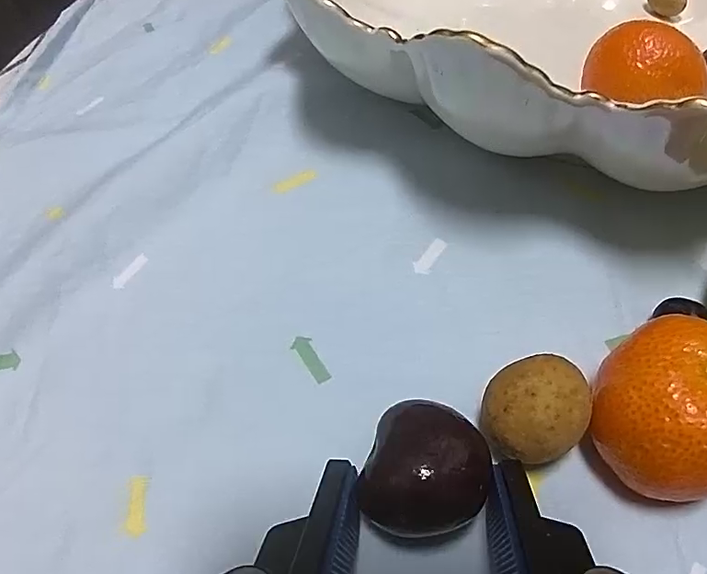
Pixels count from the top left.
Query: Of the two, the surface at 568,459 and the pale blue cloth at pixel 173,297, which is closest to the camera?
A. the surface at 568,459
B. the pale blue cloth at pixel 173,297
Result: A
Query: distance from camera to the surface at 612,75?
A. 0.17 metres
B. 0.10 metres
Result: A
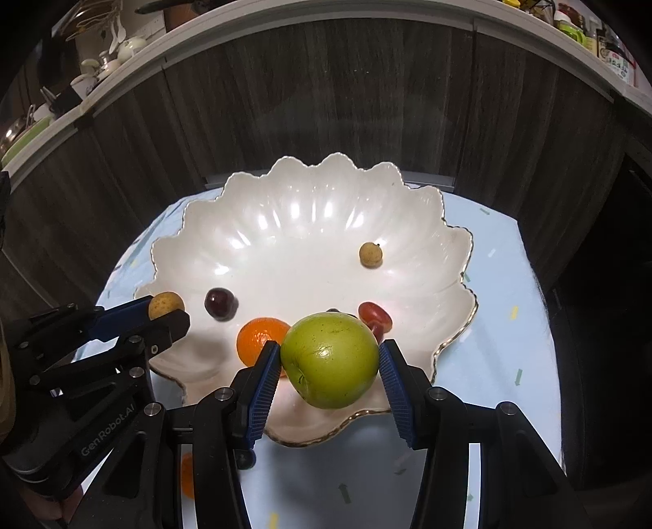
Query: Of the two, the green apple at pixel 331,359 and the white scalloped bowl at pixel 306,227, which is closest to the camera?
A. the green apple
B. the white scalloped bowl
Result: A
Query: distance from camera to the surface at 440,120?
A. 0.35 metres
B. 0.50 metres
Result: A
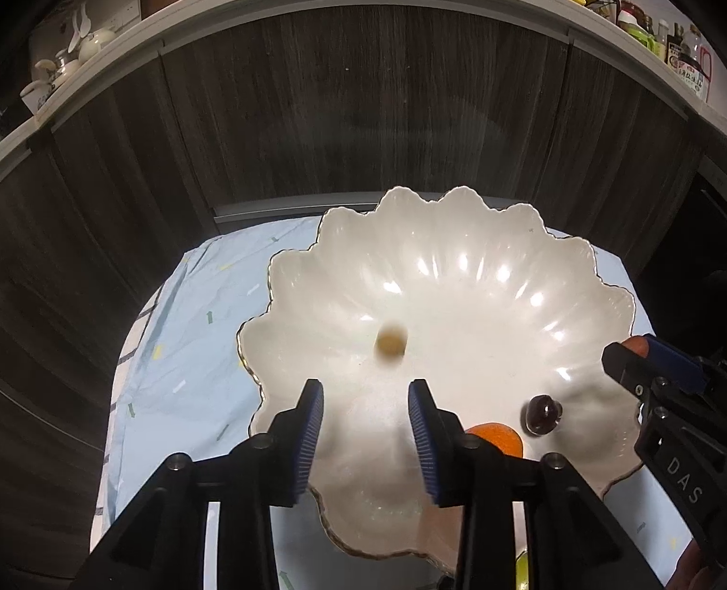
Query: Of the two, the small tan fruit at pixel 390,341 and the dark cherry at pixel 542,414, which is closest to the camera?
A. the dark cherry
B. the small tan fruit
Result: A
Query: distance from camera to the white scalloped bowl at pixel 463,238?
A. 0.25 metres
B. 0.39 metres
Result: A
